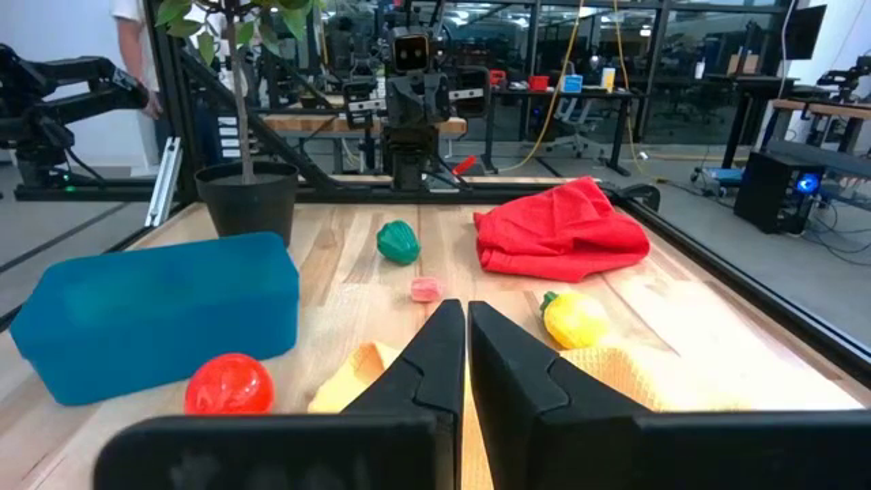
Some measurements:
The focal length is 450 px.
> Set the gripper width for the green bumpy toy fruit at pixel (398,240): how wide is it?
4.4cm
